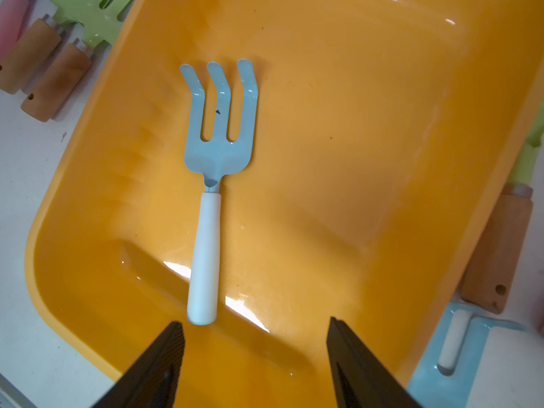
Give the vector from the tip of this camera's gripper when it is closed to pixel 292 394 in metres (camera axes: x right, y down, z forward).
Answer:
(0.019, 0.074, 0.067)

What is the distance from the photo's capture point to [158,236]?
0.21 metres

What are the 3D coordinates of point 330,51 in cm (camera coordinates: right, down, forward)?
(5.2, -12.8, 20.9)

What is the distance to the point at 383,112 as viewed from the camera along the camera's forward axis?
201mm

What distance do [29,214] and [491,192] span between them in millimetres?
391

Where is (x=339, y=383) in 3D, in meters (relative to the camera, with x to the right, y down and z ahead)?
(0.024, 0.061, 0.085)

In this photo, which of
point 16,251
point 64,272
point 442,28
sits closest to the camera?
point 64,272

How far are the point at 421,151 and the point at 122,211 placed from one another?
0.27 meters

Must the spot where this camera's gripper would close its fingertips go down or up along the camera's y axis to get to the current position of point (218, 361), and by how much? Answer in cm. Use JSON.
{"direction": "down", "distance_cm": 5.7}

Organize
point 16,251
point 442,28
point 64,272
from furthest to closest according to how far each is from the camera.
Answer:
point 16,251 → point 442,28 → point 64,272

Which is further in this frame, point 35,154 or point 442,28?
point 35,154

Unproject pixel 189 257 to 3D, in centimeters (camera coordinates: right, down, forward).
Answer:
(-7.7, 4.6, 20.7)

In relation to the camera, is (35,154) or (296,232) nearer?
(296,232)

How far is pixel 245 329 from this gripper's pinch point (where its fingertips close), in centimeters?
11.3

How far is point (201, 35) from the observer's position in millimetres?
211

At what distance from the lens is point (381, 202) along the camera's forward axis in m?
0.20

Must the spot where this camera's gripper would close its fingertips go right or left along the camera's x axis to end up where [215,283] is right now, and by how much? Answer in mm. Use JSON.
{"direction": "left", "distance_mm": 44}

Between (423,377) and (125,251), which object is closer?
(423,377)

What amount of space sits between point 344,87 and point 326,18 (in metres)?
0.06

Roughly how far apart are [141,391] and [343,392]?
0.07 metres

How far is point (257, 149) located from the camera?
209mm

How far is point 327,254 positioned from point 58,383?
28.4 cm

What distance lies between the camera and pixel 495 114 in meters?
0.14

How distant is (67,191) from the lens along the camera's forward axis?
16.0 cm

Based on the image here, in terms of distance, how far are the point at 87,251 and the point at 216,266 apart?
11.0 centimetres

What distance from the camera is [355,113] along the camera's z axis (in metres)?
0.20

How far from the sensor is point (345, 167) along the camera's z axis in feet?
0.66
